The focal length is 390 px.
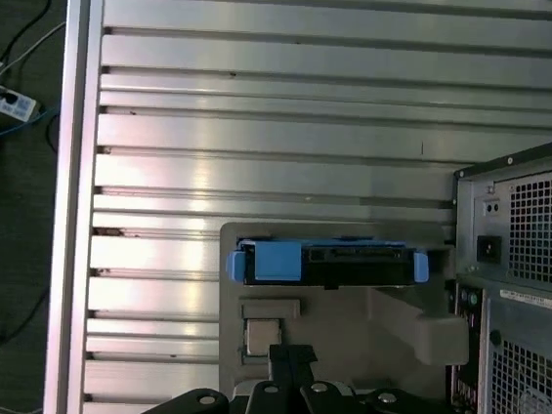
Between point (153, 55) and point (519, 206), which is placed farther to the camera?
point (153, 55)

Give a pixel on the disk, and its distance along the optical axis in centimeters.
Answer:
(329, 264), 22.4 centimeters

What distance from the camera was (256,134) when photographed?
0.39 metres

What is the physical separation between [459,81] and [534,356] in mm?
266

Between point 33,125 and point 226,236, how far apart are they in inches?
44.04

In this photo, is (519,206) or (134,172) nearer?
(519,206)

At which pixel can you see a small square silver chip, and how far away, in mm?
[263, 336], 356 mm

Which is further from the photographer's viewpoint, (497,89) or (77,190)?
(497,89)

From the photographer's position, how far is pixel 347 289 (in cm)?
37.2

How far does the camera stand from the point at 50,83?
1.20 metres

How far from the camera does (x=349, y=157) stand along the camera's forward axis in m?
0.39

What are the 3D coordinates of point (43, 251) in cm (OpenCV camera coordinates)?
(-71.6, 13.7, 116.0)

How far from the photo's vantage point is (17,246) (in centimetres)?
115.5

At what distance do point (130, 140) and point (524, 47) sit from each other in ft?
1.35

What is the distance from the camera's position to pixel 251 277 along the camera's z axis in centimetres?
22.0

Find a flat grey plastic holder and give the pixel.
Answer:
(344, 316)

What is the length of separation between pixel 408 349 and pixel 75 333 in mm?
321

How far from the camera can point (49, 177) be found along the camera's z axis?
117.6cm

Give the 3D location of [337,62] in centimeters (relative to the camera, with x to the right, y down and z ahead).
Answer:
(6.2, -14.5, 39.4)

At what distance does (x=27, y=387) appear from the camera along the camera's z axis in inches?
44.84
